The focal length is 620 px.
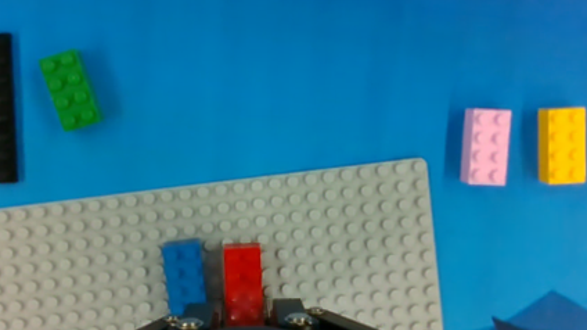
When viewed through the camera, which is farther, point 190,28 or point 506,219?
point 506,219

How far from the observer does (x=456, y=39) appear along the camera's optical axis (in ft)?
0.911

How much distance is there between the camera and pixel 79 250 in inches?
10.73

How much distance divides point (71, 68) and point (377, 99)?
0.435 feet

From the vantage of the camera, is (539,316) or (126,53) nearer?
(126,53)

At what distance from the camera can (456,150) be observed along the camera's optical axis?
0.933ft

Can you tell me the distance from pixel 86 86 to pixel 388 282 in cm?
15.7

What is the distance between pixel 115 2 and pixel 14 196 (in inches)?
3.78

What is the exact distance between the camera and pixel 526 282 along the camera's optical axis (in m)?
0.295

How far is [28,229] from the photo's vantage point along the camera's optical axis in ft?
0.887

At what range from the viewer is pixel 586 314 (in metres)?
0.299

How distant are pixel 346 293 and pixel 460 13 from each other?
0.436 ft

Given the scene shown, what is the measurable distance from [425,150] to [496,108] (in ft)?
0.117

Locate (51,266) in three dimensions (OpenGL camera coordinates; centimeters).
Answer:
(-10.7, -4.5, -27.2)

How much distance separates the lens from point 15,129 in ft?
0.870

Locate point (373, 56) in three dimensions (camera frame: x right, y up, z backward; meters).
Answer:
(0.035, 0.048, -0.276)

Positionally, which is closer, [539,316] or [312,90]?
[312,90]

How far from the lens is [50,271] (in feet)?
0.894

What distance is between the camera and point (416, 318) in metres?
0.289

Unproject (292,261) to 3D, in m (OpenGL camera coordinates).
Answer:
(0.000, -0.043, -0.281)
